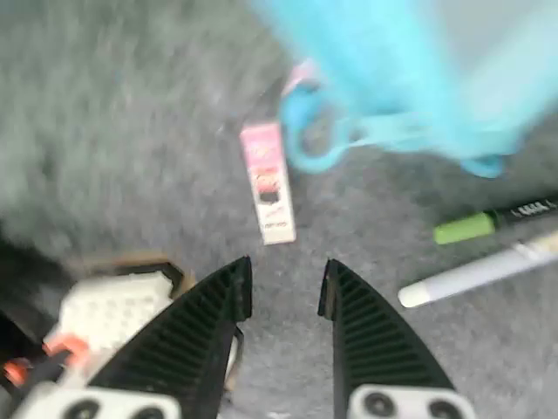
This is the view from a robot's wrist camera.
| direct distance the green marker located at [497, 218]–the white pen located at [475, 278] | 3.4 centimetres |
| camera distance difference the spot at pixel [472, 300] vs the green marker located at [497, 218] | 3.3 centimetres |
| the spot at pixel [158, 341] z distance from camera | 9.1 centimetres |
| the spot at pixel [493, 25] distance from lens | 15.1 centimetres |
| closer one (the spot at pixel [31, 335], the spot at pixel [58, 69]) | The spot at pixel [58, 69] |
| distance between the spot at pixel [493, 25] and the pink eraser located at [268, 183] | 11.0 centimetres |
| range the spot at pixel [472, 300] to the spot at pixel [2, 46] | 26.2 centimetres |
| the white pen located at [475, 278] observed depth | 20.1 centimetres |
